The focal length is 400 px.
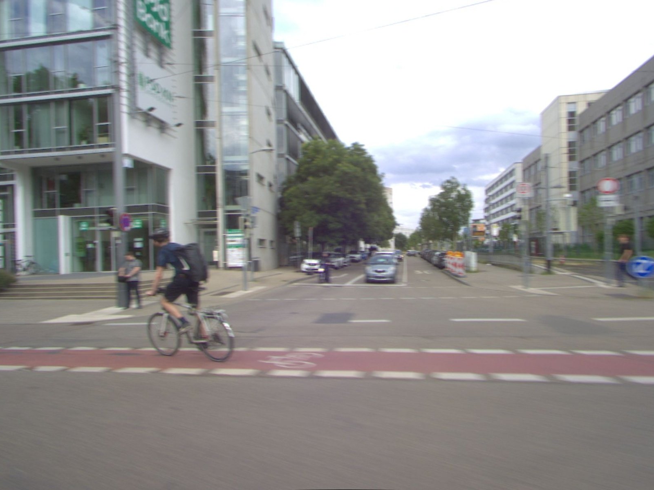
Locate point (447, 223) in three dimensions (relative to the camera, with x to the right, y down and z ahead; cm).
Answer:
(1016, -171, 3333)

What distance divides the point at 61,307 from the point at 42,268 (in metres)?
14.7

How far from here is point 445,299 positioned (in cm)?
1286

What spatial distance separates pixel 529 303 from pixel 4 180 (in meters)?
31.9

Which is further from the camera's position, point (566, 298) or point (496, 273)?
point (496, 273)

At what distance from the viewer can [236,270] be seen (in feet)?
84.4

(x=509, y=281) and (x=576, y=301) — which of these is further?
(x=509, y=281)

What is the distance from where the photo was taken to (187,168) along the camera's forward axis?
28.5 meters

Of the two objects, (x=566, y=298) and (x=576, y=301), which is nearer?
(x=576, y=301)

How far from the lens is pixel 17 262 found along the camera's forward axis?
24783 mm

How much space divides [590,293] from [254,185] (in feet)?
66.1

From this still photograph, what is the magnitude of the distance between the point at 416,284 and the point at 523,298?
7694mm

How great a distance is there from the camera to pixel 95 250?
92.3 ft

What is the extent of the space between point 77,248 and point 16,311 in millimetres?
15286

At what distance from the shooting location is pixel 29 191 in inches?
1048

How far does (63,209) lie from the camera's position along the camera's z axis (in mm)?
26440

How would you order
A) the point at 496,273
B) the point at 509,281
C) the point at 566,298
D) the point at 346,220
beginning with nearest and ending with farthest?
1. the point at 566,298
2. the point at 509,281
3. the point at 496,273
4. the point at 346,220

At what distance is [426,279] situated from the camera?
23653mm

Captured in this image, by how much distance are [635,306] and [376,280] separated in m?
13.9

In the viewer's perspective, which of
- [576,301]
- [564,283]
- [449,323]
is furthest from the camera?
[564,283]

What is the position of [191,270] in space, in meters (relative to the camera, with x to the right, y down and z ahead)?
(-1.92, 0.36, 5.77)

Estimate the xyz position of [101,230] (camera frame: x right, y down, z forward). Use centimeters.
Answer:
(-1578, -95, 2893)

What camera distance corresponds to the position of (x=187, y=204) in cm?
2838
